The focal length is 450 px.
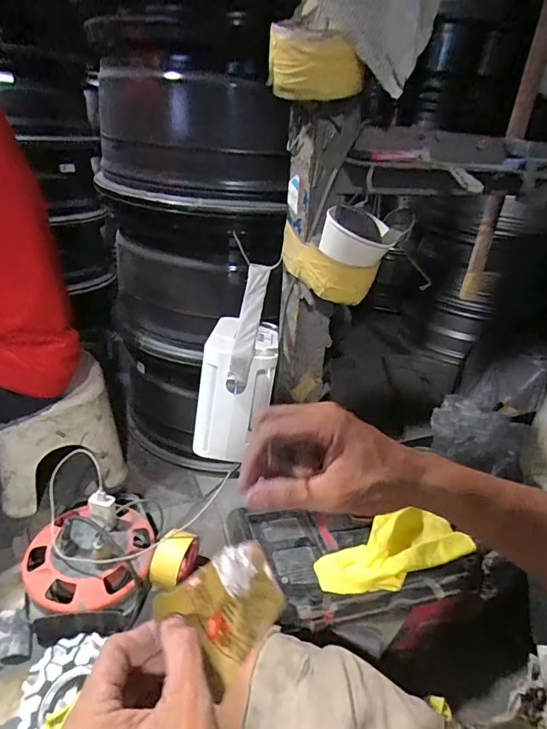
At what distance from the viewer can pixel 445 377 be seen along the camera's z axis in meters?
1.31

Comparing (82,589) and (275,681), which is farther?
(82,589)

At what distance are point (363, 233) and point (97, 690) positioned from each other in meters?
0.44

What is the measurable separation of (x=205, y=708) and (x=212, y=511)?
796mm

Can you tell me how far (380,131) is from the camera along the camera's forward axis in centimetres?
51.7

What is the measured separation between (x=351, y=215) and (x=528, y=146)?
299 millimetres

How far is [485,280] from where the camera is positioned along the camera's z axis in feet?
3.81

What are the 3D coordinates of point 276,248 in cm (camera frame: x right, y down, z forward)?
(0.5, -20.1, 77.8)

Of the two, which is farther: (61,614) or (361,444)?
(61,614)

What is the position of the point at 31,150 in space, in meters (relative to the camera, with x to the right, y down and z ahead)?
(-0.577, -0.509, 1.071)

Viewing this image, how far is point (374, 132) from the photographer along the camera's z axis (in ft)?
1.69

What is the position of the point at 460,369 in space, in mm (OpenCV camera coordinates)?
(535, 13, 1287)

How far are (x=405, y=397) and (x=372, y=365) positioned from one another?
0.455 feet

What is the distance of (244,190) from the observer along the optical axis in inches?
27.77

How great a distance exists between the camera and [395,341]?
1.38 meters

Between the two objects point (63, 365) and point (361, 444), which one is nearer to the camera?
point (361, 444)

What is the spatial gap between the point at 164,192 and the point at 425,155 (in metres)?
0.40

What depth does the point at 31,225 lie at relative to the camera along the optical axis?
2.473ft

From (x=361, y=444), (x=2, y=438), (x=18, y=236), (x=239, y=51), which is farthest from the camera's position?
(x=2, y=438)

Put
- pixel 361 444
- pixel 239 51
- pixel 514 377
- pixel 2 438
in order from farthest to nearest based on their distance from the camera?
pixel 514 377
pixel 2 438
pixel 239 51
pixel 361 444

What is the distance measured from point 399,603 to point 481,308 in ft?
2.80

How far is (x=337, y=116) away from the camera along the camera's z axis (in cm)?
47.6

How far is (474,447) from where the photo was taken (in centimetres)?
82.2
